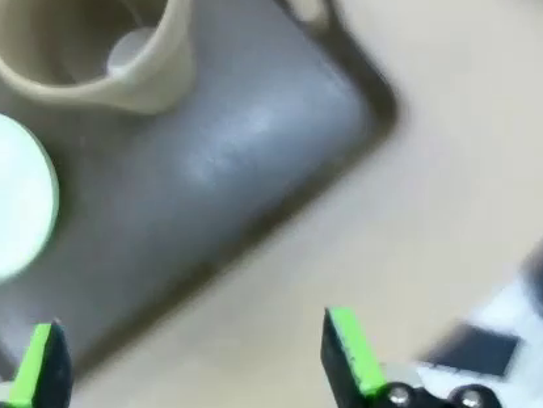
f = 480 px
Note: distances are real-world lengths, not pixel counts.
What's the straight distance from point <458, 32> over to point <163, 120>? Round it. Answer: 24 centimetres
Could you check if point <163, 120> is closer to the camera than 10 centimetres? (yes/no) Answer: No
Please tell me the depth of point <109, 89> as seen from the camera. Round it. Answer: 18 centimetres
